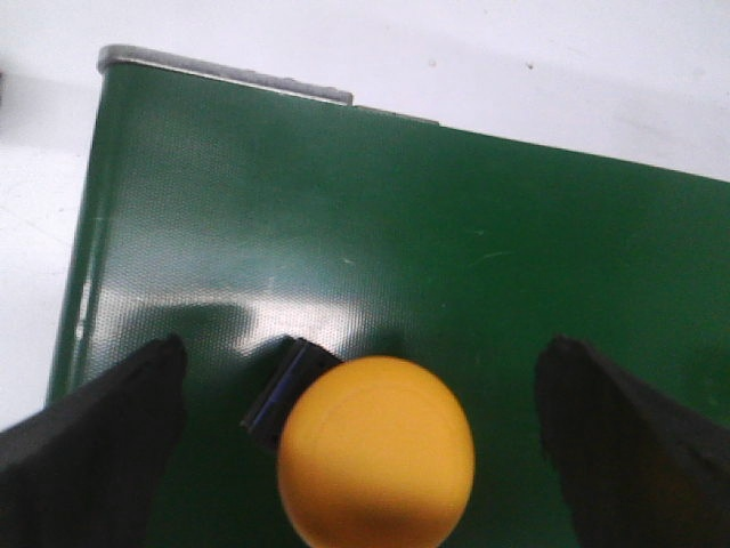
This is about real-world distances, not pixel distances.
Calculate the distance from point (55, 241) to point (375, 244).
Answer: 13 cm or so.
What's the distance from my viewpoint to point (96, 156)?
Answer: Roughly 17 cm.
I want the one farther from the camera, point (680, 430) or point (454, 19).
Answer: Point (454, 19) is further away.
